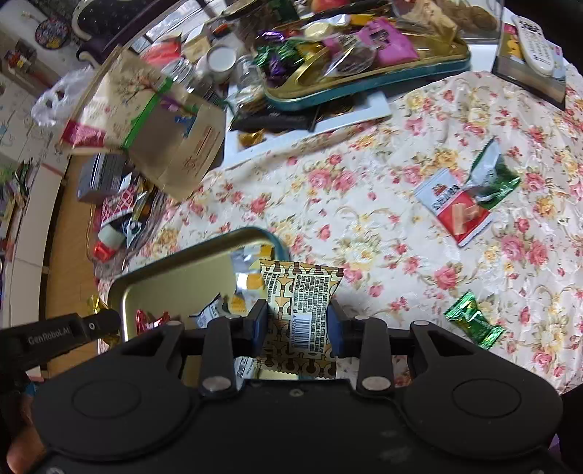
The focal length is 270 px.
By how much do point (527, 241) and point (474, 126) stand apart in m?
0.15

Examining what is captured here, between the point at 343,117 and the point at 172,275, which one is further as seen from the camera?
the point at 172,275

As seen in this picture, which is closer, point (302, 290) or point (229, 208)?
point (302, 290)

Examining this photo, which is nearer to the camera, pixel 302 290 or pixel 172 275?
pixel 302 290

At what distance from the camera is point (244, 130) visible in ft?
1.21

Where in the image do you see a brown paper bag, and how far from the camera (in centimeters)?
(153, 120), 31.0 centimeters

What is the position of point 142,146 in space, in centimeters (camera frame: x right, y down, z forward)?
(-21.2, -12.6, 31.1)

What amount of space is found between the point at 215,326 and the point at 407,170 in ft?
0.86

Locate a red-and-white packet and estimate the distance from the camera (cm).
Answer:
[457,210], 23.3 cm

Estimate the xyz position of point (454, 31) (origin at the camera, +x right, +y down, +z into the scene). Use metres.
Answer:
(0.216, -0.287, 0.245)

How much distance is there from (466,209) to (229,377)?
25.5 centimetres

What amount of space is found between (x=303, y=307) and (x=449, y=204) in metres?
0.19

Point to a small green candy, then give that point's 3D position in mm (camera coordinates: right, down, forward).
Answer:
[473,319], at (153, 70, 195)

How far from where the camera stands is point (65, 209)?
1361 mm

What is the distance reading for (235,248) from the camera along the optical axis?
0.32 meters

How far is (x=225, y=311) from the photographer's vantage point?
0.29 meters

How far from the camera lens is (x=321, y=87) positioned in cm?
28.4

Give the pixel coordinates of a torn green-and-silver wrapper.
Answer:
(490, 175)

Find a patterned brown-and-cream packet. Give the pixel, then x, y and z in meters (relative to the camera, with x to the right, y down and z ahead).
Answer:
[300, 295], at (0.001, 0.029, 0.138)

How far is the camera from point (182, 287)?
1.100ft

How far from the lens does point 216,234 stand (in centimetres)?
34.6

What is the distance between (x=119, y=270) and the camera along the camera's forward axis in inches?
14.21
